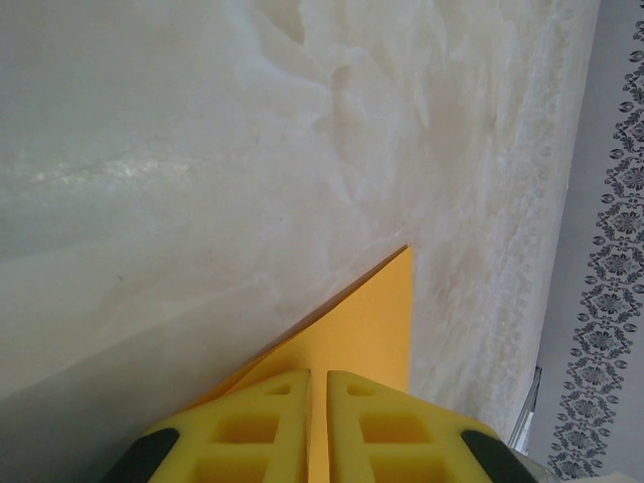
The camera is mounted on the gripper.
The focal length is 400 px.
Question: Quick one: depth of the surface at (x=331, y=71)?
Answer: 91 mm.

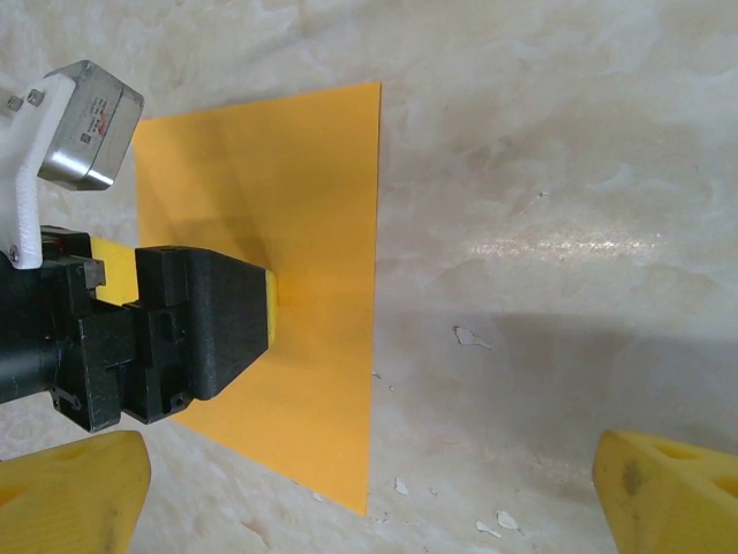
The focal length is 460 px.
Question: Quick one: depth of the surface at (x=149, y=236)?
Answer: 299 mm.

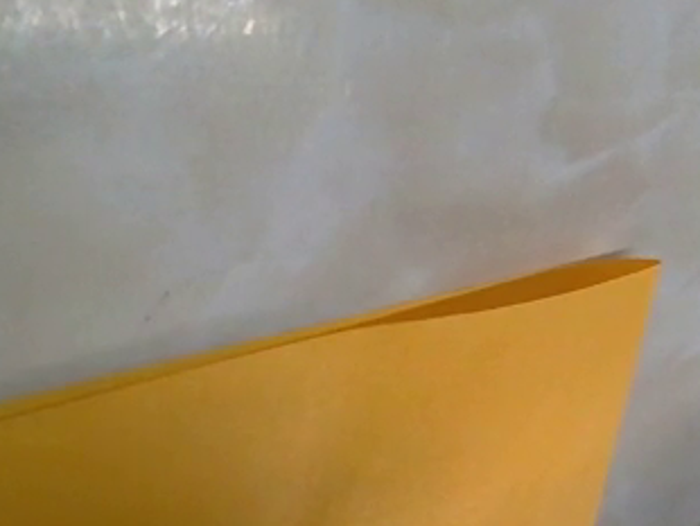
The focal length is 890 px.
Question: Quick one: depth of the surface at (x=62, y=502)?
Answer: 67 mm.

